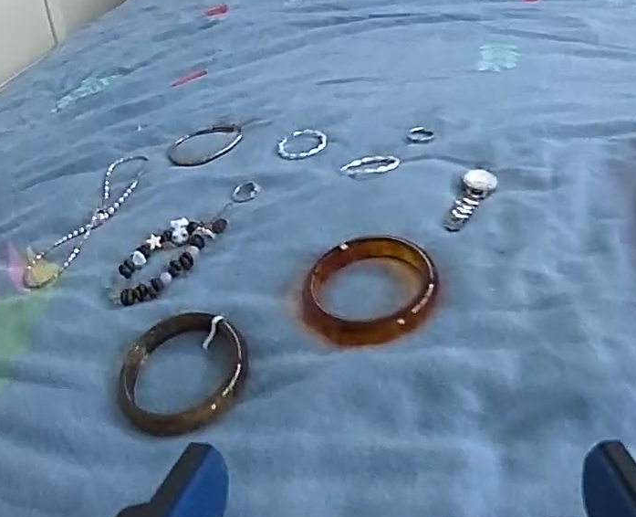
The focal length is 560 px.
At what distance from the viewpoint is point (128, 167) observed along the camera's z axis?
0.480 metres

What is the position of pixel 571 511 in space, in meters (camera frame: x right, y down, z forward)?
(0.099, 0.101, 0.191)

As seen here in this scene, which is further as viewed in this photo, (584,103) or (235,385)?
(584,103)

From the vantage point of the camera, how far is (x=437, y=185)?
374 millimetres

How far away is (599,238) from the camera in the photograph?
0.304 m

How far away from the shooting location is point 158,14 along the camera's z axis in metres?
0.988

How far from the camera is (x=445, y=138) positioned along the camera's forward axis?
426 mm

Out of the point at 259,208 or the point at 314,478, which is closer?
the point at 314,478

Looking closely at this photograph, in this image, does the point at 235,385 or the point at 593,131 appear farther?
the point at 593,131

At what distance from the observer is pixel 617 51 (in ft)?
1.872

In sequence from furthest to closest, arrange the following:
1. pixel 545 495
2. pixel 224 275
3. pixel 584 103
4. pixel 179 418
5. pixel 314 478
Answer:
1. pixel 584 103
2. pixel 224 275
3. pixel 179 418
4. pixel 314 478
5. pixel 545 495

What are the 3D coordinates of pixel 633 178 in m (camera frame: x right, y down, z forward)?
(0.223, -0.061, 0.353)

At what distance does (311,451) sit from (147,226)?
0.231 m

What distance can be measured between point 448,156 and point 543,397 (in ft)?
0.722

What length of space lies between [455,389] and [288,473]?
0.085m

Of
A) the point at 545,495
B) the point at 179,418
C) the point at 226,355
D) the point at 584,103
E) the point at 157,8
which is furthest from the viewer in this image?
the point at 157,8

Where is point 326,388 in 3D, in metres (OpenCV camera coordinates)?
(0.003, 0.062, 0.262)

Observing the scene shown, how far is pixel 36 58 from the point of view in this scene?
1.386 m

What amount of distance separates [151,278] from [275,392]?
0.135 metres

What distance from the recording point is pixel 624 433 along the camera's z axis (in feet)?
0.692

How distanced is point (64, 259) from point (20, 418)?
0.141 meters

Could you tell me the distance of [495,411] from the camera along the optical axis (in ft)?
0.766

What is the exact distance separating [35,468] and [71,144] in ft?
1.285
